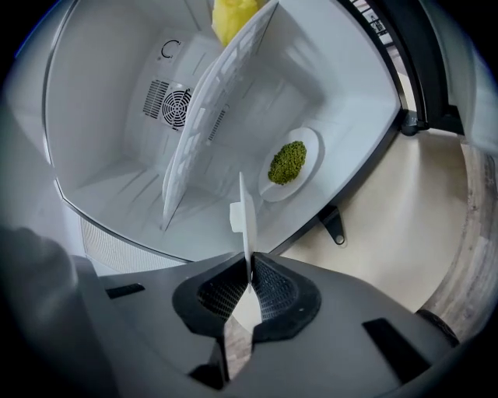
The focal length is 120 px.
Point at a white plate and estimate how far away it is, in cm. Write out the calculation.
Location: (270, 191)
Edge pixels: (263, 199), (313, 131)
Size in the image = sqrt((313 - 263)^2 + (199 - 131)^2) = 84 px
Physical size: about 15.0 cm
Distance from the camera = focal length * physical size / size in the image = 120 * 15.0 / 84 = 21.4 cm
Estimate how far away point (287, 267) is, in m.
0.073
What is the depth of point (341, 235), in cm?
12.5
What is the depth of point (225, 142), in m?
0.273
